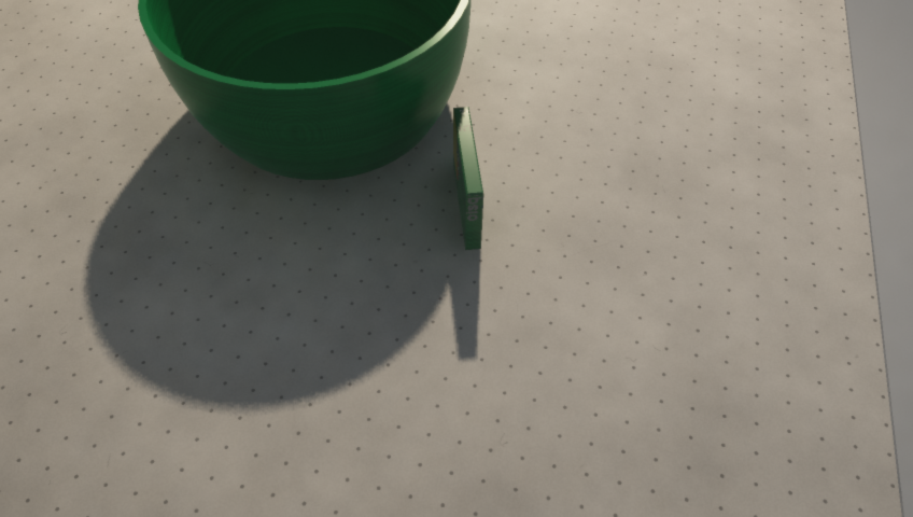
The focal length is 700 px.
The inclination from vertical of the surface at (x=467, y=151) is 89°.
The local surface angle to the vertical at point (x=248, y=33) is 24°.
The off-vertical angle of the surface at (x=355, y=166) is 24°.
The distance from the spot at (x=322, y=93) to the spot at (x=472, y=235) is 9.8 cm.
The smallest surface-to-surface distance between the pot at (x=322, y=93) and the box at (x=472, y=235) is 1.1 cm.
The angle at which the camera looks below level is 54°.
